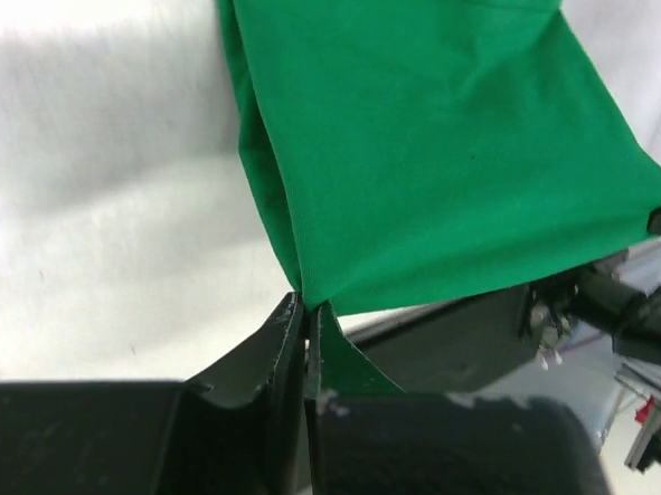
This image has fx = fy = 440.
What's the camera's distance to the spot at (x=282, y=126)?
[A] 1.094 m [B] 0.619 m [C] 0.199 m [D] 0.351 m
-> C
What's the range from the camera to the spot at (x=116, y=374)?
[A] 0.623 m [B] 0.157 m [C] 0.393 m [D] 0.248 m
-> D
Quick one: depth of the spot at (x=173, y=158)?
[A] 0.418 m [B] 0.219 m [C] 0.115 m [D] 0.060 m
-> B
